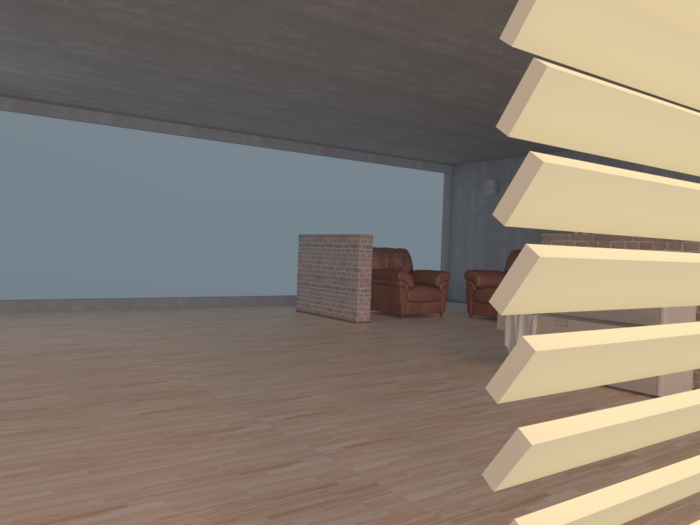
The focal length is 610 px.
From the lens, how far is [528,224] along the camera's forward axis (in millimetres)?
450

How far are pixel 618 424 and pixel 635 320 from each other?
12.5ft

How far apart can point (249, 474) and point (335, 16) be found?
3139 mm

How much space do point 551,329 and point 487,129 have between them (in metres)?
4.19

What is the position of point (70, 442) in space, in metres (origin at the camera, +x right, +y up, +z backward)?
(-1.19, -0.77, -2.58)

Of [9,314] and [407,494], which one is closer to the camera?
[407,494]

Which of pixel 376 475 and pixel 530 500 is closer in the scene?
pixel 530 500

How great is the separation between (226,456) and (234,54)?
3.66m

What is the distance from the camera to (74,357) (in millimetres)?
4481

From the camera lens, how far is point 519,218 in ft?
1.44

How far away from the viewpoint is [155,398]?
11.1 ft

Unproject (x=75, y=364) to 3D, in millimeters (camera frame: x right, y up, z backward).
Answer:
(-1908, -710, -4214)

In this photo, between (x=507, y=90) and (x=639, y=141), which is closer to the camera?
(x=639, y=141)

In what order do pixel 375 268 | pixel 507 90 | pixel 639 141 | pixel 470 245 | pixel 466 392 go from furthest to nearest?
pixel 470 245 → pixel 375 268 → pixel 507 90 → pixel 466 392 → pixel 639 141

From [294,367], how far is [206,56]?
2.76m

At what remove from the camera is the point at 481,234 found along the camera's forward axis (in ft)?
34.3

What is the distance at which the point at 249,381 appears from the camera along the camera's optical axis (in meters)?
3.87

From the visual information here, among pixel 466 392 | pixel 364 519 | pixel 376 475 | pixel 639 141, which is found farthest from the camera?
pixel 466 392

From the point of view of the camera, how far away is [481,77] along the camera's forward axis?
216 inches

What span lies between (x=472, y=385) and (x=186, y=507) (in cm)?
241

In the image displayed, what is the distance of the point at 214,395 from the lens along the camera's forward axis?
3.49 m

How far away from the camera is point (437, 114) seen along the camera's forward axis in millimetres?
7016

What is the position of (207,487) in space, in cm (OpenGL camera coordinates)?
(-51, -80, -216)
